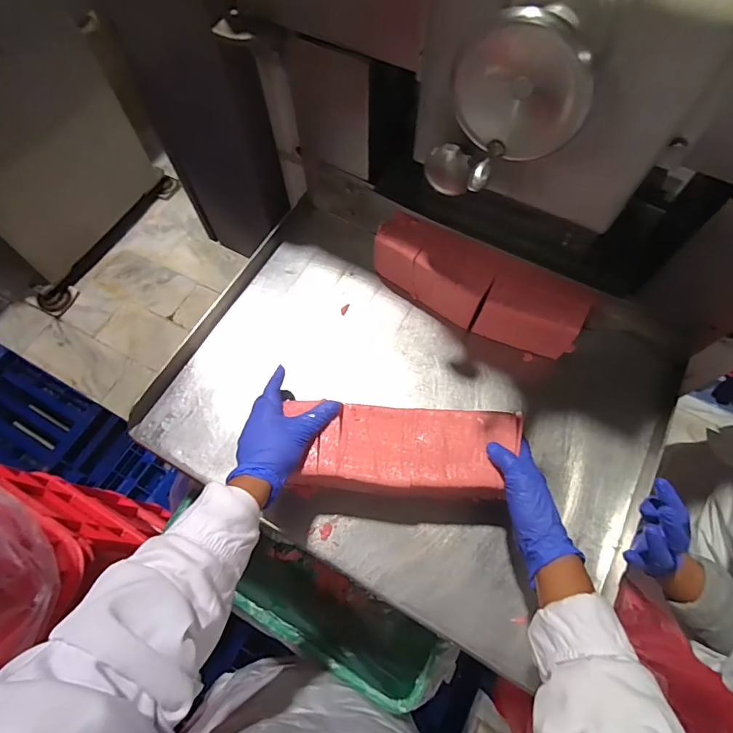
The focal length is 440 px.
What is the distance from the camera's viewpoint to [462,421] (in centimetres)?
50.7

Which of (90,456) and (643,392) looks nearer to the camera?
(643,392)

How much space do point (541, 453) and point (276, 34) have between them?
60.0cm

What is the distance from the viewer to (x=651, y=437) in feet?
1.89

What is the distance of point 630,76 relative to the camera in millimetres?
309

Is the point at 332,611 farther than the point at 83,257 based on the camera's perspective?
No

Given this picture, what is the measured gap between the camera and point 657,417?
584 millimetres

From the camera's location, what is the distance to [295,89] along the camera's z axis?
1.836 ft

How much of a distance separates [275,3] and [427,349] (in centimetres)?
44.2

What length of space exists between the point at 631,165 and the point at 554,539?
338 mm

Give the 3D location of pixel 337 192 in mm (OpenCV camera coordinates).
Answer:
(-45, -267, 676)

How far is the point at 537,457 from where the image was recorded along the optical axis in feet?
1.89

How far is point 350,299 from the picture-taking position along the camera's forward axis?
67.2 centimetres

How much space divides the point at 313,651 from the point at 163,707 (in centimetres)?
45.9

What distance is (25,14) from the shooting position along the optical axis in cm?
121.8

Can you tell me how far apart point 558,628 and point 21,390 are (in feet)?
5.29

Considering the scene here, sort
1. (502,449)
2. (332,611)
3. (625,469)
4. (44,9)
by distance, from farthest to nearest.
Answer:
(44,9) > (332,611) > (625,469) > (502,449)

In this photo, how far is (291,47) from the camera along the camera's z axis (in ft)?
1.68

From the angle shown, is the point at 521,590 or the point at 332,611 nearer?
the point at 521,590

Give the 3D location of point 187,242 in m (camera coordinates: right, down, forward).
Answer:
(-0.738, -0.510, 1.813)

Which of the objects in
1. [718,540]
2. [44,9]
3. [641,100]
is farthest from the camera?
[44,9]

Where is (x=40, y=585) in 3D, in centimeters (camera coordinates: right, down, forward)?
(-34.1, 22.8, 46.0)

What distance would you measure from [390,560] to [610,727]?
0.873 ft
